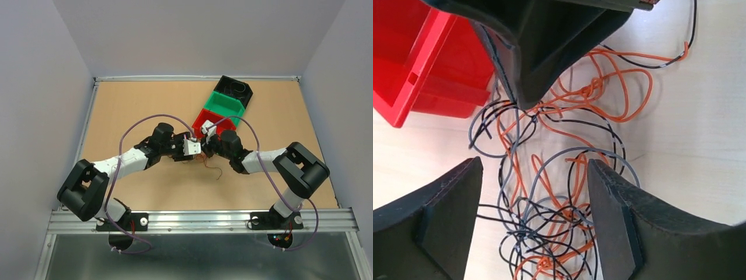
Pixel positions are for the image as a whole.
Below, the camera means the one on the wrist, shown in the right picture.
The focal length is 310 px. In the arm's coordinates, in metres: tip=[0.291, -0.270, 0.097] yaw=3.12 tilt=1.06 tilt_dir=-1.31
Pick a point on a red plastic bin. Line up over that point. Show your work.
Red plastic bin: at (379, 49)
Going straight down, the gripper lands at: (590, 162)
Error right in the picture ≈ -0.178 m
Error up in the picture ≈ 0.102 m
Picture right, in the arm's axes = (cos(yaw), sin(yaw)) = (cos(3.12), sin(3.12)) = (-1.000, 0.022)
Picture up, in the arm's axes = (-sin(yaw), cos(yaw)) = (-0.022, -1.000)
Move = error right · picture right + error up · picture up = -0.178 · (-1.000, 0.022) + 0.102 · (-0.022, -1.000) = (0.176, -0.106) m
Goal = tip + move = (0.291, -0.270) + (0.176, -0.106) = (0.467, -0.376) m
Length of the move = √(0.176² + (-0.106)²) = 0.205 m
Lined up before the move (within 0.02 m)? 0.205 ≥ 0.02, so no
